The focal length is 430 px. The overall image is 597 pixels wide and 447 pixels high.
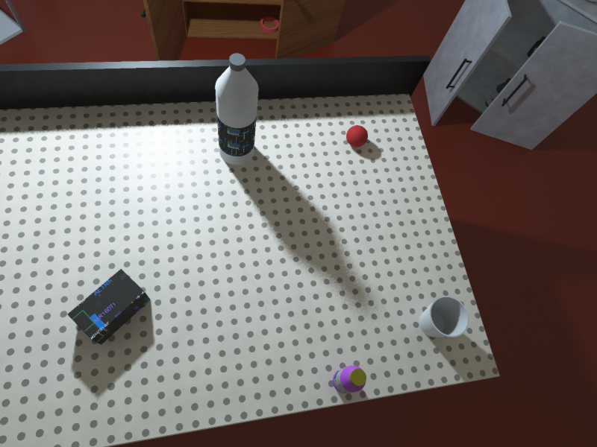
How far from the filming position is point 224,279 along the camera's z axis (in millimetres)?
951

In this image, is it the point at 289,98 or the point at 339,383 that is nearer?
the point at 339,383

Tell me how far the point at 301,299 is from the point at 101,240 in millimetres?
464

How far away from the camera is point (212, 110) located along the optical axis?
1.126 meters

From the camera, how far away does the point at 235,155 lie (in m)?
1.029

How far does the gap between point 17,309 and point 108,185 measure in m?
0.321

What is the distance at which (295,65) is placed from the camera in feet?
3.498

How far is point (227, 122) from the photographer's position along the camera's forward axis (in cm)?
91.7

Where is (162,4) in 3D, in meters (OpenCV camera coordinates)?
(-0.535, -0.860, 1.676)

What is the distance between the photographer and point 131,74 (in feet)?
3.297

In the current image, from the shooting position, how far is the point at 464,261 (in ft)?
6.000

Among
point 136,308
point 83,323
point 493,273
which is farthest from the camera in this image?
point 493,273

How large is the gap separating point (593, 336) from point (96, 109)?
201.8 cm

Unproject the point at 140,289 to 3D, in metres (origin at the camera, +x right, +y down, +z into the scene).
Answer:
(-0.315, 0.132, 0.851)

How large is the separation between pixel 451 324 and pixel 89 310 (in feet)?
2.481

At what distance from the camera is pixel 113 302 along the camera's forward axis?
83.4cm

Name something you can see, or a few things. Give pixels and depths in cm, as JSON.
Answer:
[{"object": "bottle", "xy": [236, 112], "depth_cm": 88.0}, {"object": "box", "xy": [109, 307], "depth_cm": 82.9}, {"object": "cup", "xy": [445, 318], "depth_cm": 97.1}, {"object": "ball", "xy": [357, 135], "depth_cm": 109.4}]

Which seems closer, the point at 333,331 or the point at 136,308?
the point at 136,308
